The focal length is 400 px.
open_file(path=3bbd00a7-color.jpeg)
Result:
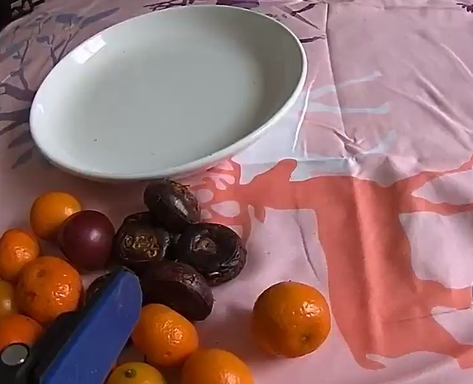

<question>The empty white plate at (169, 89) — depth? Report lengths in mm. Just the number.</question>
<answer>365</answer>
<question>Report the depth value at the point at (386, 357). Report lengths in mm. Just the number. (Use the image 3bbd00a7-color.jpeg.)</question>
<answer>192</answer>
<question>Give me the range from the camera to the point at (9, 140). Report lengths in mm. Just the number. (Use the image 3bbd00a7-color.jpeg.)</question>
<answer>361</answer>
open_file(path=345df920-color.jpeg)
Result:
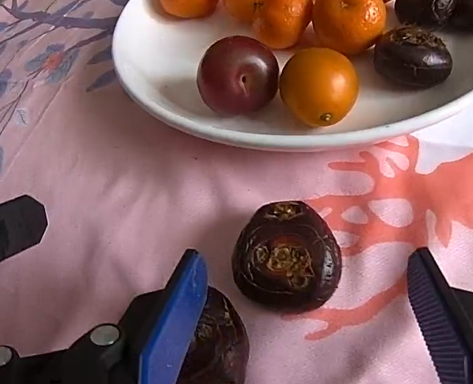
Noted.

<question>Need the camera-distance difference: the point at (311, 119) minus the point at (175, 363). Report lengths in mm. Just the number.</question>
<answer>78</answer>
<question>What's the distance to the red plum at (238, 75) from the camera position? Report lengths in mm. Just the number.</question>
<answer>177</answer>
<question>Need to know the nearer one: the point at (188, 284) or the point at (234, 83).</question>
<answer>point at (188, 284)</answer>
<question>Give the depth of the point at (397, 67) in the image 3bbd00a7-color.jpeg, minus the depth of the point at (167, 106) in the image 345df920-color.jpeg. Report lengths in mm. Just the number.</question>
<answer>165</answer>
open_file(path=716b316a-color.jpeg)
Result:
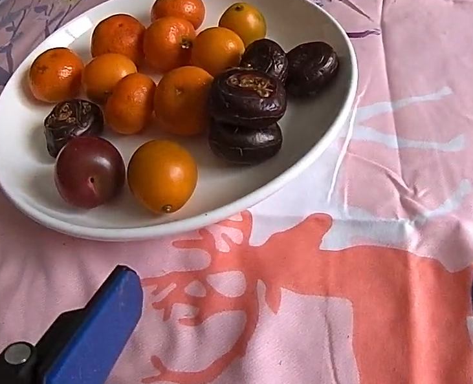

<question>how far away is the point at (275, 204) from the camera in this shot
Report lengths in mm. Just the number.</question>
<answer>215</answer>
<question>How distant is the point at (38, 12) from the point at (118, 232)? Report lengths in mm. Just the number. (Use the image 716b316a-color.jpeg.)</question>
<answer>388</answer>
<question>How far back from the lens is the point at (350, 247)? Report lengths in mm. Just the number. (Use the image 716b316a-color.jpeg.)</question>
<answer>193</answer>
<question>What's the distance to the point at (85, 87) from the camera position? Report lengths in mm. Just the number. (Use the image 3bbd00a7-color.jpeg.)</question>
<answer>380</answer>
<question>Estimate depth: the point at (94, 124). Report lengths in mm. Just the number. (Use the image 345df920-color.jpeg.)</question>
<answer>241</answer>
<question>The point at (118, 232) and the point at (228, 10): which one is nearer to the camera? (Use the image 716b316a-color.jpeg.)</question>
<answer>point at (118, 232)</answer>
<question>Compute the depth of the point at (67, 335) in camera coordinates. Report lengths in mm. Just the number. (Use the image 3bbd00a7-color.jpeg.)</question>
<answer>80</answer>
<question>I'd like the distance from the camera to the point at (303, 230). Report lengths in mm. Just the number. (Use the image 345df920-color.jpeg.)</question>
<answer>147</answer>
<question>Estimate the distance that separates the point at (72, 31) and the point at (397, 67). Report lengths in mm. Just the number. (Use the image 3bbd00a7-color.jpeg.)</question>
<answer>429</answer>
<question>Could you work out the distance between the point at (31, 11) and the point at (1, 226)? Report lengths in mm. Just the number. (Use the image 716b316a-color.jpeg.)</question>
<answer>331</answer>
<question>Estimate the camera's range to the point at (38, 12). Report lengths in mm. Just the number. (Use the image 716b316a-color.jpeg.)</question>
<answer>416</answer>
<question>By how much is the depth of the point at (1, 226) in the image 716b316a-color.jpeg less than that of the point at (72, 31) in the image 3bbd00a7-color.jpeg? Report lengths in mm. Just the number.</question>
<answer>265</answer>
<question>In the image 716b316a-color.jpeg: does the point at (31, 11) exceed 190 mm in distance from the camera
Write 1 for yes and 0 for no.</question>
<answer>1</answer>
